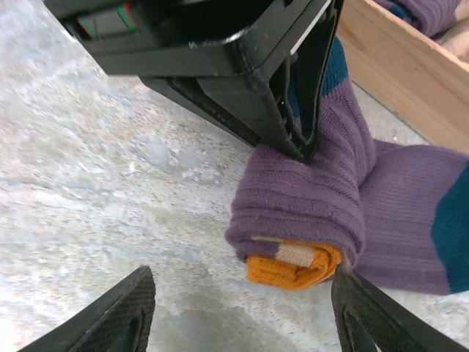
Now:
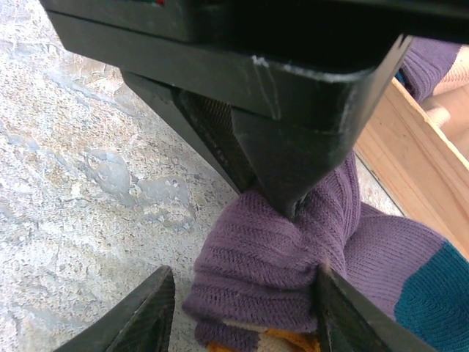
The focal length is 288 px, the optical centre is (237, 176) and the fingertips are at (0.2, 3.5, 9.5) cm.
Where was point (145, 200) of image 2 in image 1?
[182, 167]
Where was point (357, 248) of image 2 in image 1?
[378, 180]
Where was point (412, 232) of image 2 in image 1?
[431, 156]
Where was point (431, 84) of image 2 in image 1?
[442, 10]
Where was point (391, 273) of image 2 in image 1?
[418, 198]
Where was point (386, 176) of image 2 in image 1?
[409, 113]
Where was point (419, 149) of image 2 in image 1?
[433, 77]
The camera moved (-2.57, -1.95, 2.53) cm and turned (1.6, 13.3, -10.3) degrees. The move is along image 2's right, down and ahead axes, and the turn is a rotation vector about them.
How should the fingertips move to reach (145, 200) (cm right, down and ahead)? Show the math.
In image 1: (182, 167)
Lens distortion: small
With the camera's turn undone = (182, 167) rotated by (-1.6, -13.3, 10.3) degrees = (111, 158)
Shift in y = 158 - 200 = -42 px
Pixels from centre = 158 - 176 = -18 px
Depth = (focal length · move down - pixels from centre · move ahead) / shift = (288 · (-1.95) - (-18) · 2.53) / (-42) = (-561.6 - (-45.54)) / (-42) = -516.06 / (-42) = 12.3 cm
Right of the camera = (x - centre x) · depth / focal length = (145 - 237) · 12.3 / 288 = -3.9 cm
Down from the camera = (y - centre y) · depth / focal length = (200 - 176) · 12.3 / 288 = 1.0 cm
From the fingertips = (right, down, depth) - fingertips = (-3.9, 1.0, 12.3) - (0.2, 3.5, 9.5) = (-4.1, -2.5, 2.8) cm
Between the fingers? no
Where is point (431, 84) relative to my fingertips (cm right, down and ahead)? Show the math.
In image 1: (442, 10)
Lens distortion: small
With the camera's turn undone = (442, 10) rotated by (-1.6, -13.3, 10.3) degrees = (373, 69)
Shift in x = 373 - 431 = -58 px
Pixels from centre = 373 - 237 = 136 px
Depth = (focal length · move right - pixels from centre · move ahead) / shift = (288 · (-2.57) - 136 · 2.53) / (-58) = (-740.16 - 344.08) / (-58) = -1084.24 / (-58) = 18.7 cm
Right of the camera ≈ 12.8 cm
Down from the camera ≈ -6.0 cm
From the fingertips = (right, down, depth) - fingertips = (12.8, -6.0, 18.7) - (0.2, 3.5, 9.5) = (12.6, -9.5, 9.2) cm
Between the fingers? no
